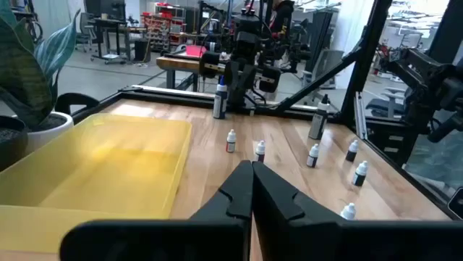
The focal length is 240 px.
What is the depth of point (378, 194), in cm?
40.9
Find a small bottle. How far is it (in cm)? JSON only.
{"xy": [360, 171], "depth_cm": 42.3}
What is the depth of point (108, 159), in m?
0.406
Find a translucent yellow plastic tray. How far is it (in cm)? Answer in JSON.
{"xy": [103, 174], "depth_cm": 37.2}
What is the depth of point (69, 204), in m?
0.305
